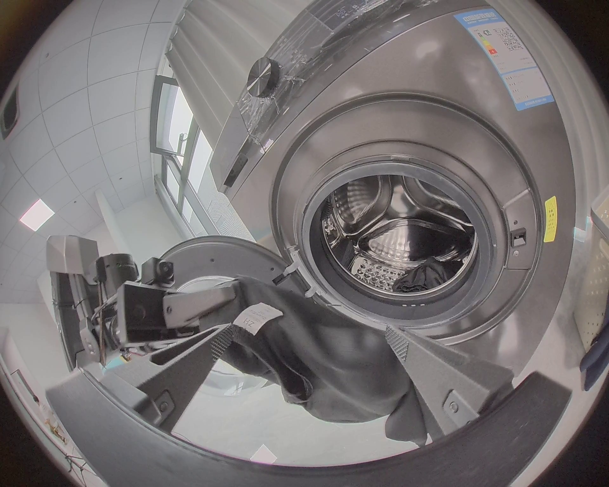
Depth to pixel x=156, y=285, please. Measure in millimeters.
127 millimeters
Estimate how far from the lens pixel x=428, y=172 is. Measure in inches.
5.6 inches
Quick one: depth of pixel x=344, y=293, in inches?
14.4 inches
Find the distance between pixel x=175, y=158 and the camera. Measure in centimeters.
208.7 centimeters
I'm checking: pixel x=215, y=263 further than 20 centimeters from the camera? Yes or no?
yes
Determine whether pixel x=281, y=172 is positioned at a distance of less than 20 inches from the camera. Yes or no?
yes
